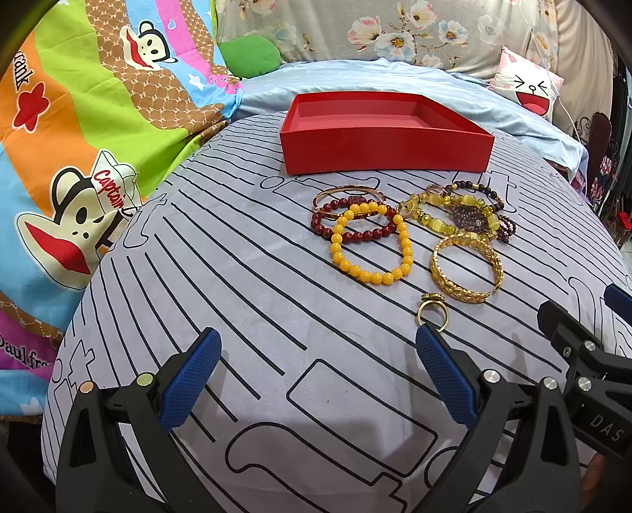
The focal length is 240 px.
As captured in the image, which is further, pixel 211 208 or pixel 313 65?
pixel 313 65

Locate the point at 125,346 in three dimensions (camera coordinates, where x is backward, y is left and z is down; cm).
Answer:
(-12.6, 13.7, 6.5)

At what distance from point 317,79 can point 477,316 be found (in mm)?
731

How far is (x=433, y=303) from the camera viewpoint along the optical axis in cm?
13.6

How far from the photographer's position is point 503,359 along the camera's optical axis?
103mm

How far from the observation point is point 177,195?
0.823 feet

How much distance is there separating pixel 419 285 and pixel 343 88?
537mm

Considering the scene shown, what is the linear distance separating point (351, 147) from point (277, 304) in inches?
6.73

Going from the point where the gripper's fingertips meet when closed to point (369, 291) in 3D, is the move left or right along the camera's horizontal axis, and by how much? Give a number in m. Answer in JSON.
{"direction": "right", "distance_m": 0.033}

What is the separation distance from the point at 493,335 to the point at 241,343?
154 millimetres

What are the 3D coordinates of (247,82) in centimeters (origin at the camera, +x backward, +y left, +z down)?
(-68.6, 24.7, -62.7)

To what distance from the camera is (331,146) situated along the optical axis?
0.226 metres

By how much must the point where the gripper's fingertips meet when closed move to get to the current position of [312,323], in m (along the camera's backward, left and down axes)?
(-0.006, 0.002, 0.004)

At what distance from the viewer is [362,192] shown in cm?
21.8

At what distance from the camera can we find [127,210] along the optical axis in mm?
284

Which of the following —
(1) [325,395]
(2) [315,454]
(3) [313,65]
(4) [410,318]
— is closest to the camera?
(2) [315,454]

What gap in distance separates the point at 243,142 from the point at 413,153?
258 mm

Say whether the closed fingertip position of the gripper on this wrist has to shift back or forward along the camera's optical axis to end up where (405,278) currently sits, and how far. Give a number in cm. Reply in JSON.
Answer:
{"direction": "forward", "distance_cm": 2.2}

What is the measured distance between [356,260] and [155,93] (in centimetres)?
52.0

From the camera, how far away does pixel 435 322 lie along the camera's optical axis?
12.8 cm

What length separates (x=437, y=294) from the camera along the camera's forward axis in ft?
0.443

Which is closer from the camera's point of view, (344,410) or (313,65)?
(344,410)

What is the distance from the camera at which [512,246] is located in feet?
0.523

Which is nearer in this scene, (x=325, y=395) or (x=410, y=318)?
(x=325, y=395)

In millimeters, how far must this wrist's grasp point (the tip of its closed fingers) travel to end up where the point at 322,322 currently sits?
8

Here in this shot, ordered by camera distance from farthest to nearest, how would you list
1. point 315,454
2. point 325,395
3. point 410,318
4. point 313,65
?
point 313,65 > point 410,318 > point 325,395 > point 315,454

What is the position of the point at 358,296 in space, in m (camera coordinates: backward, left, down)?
(-0.147, -0.026, 0.024)
